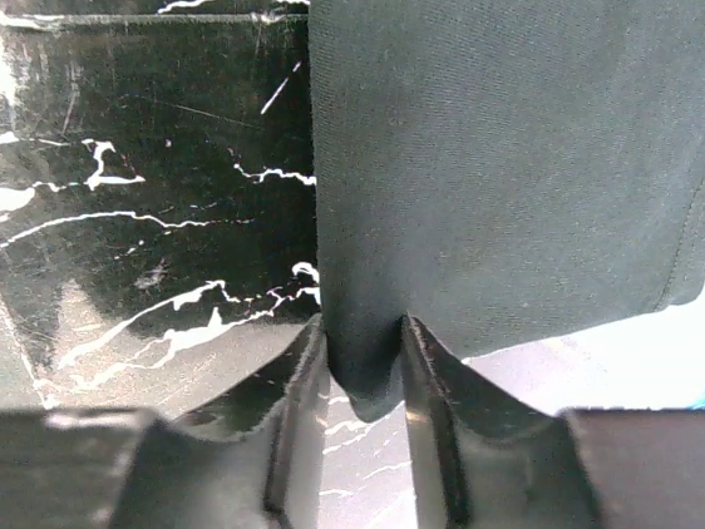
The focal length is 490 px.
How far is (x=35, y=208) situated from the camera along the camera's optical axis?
0.343 feet

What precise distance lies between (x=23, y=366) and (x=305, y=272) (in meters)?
0.07

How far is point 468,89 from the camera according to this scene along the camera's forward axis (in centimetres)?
13.5

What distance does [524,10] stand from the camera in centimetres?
13.1

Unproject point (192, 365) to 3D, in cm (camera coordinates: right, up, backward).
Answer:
(-4.6, -2.9, -14.2)

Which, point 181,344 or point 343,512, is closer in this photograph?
point 181,344

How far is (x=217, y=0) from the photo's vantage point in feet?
0.33

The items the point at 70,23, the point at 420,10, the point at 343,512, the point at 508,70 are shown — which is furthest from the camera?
the point at 343,512

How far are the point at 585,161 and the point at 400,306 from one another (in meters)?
0.08

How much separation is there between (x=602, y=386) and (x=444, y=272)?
189 mm

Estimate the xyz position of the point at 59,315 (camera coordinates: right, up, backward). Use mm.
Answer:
(-69, -12, -117)

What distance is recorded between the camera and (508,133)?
5.85 inches

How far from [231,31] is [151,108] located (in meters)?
0.02

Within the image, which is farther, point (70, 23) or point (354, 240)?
point (354, 240)

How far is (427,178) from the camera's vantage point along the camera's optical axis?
141mm

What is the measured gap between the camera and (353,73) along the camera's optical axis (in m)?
0.12

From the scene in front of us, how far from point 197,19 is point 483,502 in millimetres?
101

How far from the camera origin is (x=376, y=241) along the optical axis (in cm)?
14.0

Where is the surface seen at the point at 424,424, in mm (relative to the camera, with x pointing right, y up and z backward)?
(13, -29, -89)

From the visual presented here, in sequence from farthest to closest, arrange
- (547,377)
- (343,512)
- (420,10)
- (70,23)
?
(547,377), (343,512), (420,10), (70,23)

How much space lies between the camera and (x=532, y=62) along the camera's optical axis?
0.462 feet

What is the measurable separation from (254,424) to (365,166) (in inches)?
3.05

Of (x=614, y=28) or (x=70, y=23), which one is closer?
(x=70, y=23)
